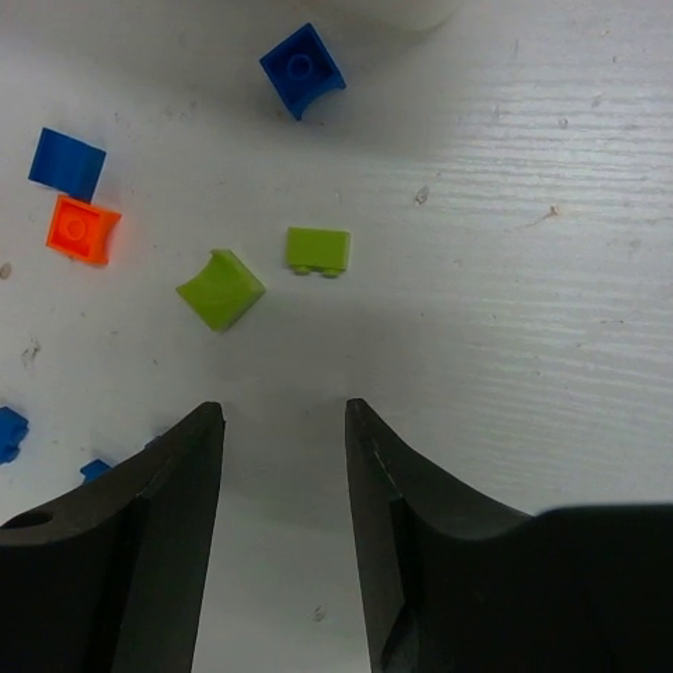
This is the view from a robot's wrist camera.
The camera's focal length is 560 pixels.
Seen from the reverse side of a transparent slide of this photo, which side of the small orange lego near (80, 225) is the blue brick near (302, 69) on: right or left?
left
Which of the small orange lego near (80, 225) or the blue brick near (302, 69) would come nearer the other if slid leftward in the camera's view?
the blue brick
